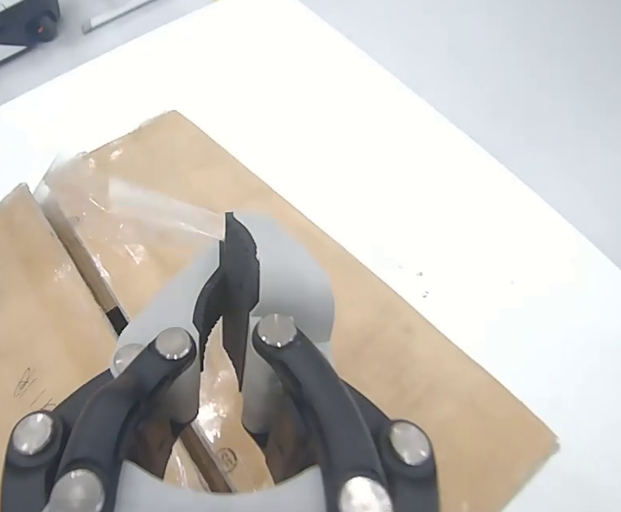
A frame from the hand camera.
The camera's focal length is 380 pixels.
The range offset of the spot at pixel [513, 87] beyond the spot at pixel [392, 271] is 97.1cm.
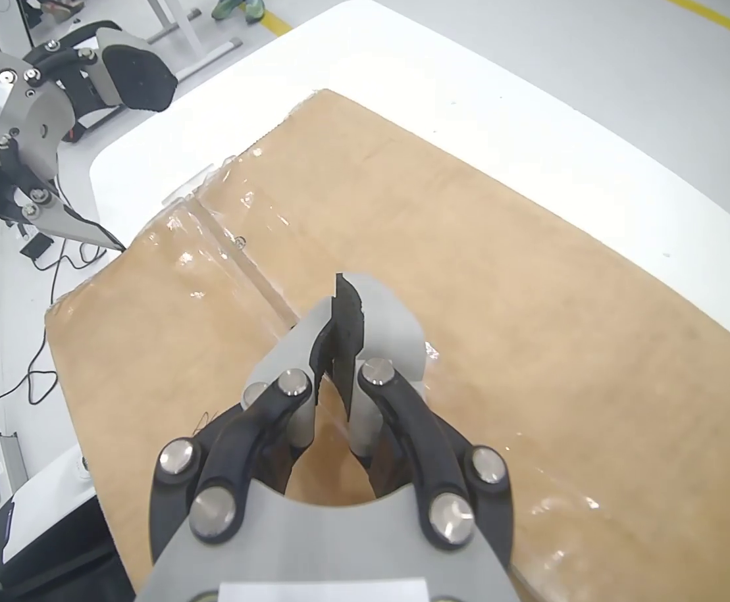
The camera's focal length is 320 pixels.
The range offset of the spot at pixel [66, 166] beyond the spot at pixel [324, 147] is 130.1cm.
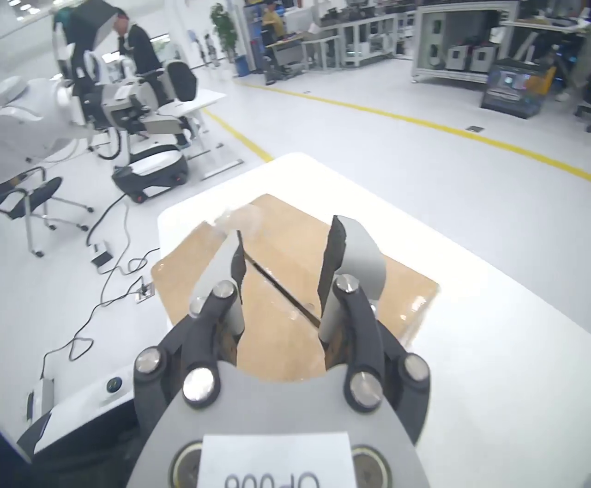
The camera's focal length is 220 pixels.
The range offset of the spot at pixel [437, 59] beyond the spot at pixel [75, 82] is 242.0cm.
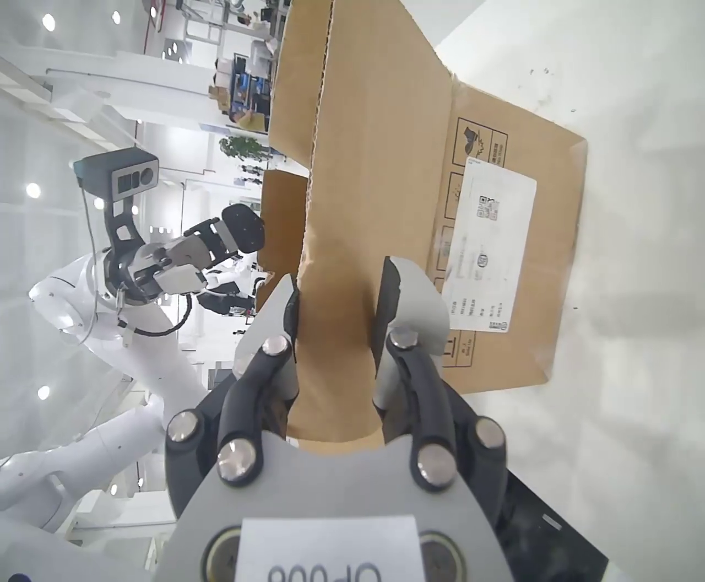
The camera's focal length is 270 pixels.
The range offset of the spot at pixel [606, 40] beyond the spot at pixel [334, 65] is 9.1cm.
